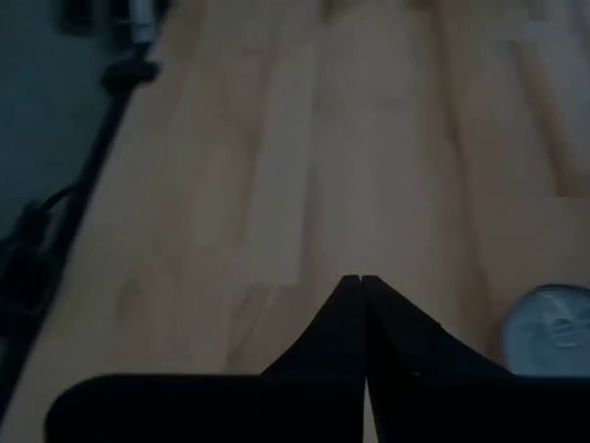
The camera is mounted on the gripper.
the surface at <240, 272> depth estimate (inches)	12.5
farther target (the surface at <214, 231>, the surface at <516, 32>)	surface at <516, 32>
estimated depth of the surface at <536, 133> (inches)	13.6
depth reading for the surface at <255, 123> (inches)	15.6
distance camera to the surface at <561, 101> (inches)	14.2
sensor-to-surface at <85, 227> distance (inches)	14.1
